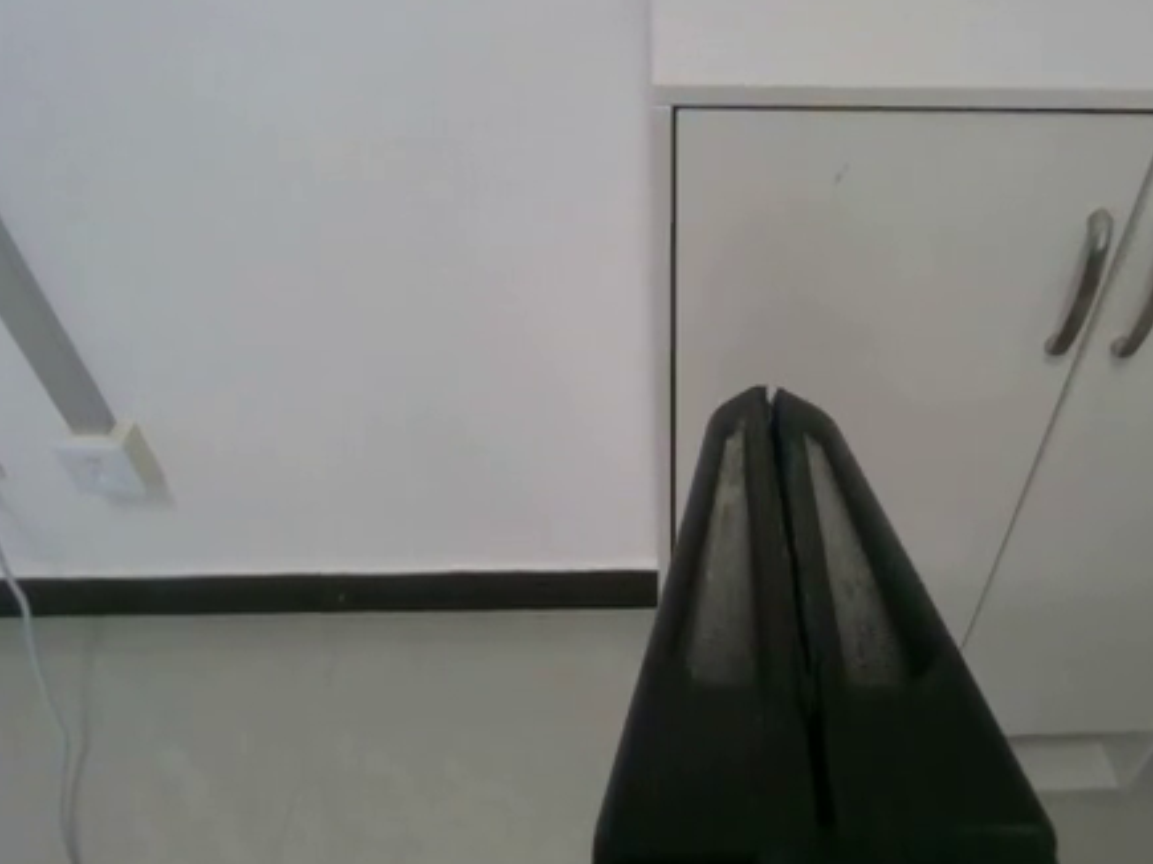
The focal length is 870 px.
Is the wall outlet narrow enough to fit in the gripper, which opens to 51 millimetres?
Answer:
no
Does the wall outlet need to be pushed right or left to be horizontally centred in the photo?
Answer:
right
